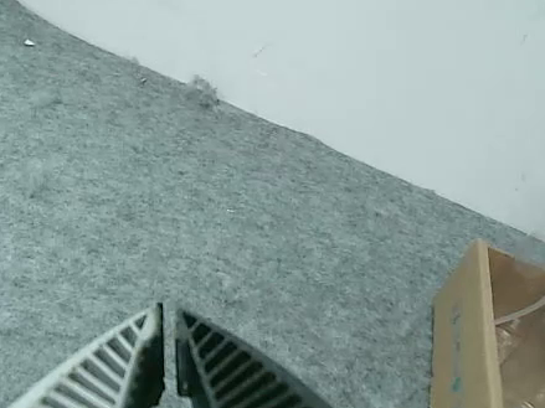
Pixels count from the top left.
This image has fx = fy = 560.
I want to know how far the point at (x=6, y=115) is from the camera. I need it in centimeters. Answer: Around 42.7 cm.
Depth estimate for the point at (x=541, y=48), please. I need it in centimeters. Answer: Around 46.5 cm.
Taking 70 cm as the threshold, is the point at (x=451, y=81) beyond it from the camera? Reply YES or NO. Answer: NO.
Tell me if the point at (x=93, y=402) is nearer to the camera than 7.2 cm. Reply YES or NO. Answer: NO.
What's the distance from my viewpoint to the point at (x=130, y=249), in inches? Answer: Around 14.2 in.
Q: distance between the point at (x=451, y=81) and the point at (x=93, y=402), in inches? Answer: Around 18.4 in.
